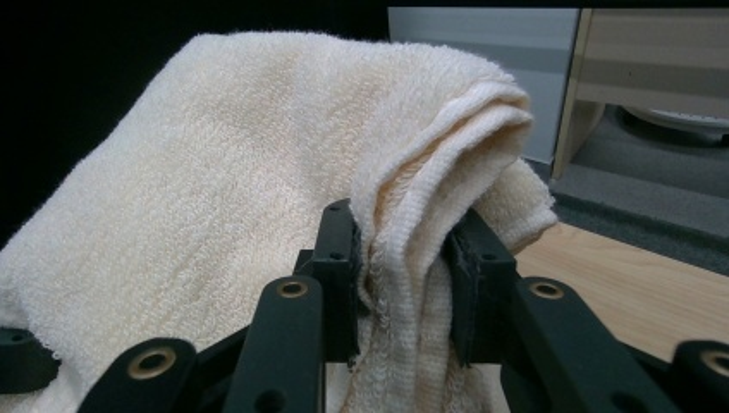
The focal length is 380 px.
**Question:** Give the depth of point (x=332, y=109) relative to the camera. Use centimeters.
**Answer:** 9.6

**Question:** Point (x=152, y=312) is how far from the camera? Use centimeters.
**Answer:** 9.3

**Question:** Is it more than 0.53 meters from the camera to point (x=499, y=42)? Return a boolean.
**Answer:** true

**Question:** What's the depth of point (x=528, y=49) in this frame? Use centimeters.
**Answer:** 117.2

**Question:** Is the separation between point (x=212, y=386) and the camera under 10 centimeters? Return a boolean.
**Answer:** true

